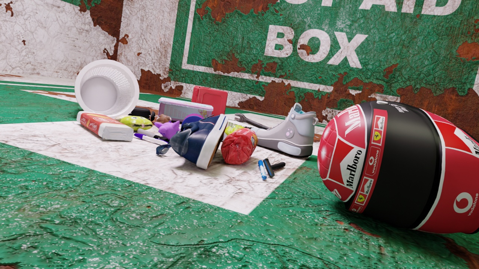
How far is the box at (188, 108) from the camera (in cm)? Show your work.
Edge pixels: (159, 107), (211, 115)
Physical size ~ 20.8 cm
Apparent size = sqrt((211 - 159)**2 + (115 - 107)**2) = 53 px
Focal length ~ 340 px
Depth = focal length * physical size / apparent size = 340 * 20.8 / 53 = 133.4 cm
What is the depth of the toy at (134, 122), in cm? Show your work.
Edge pixels: (117, 120), (152, 123)
Physical size ~ 10.4 cm
Apparent size = sqrt((152 - 117)**2 + (123 - 120)**2) = 35 px
Depth = focal length * physical size / apparent size = 340 * 10.4 / 35 = 101.0 cm
